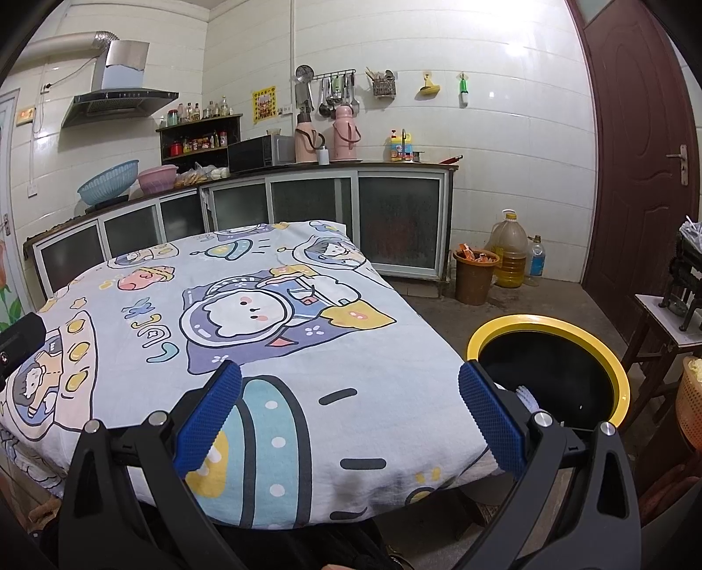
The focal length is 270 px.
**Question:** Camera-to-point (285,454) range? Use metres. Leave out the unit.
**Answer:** 0.15

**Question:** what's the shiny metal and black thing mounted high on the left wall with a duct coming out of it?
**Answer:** it's a range hood.

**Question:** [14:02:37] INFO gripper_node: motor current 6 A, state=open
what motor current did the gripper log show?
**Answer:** the log shows a motor current of 6 A.

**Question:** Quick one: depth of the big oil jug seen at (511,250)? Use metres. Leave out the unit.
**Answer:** 1.50

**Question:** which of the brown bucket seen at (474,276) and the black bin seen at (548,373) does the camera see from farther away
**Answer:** brown bucket

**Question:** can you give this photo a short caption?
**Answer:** cartoon-print cloth in a tiled kitchen

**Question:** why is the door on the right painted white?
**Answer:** it's not white, it's dark reddish brown

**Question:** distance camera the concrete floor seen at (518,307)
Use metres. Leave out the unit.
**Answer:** 1.35

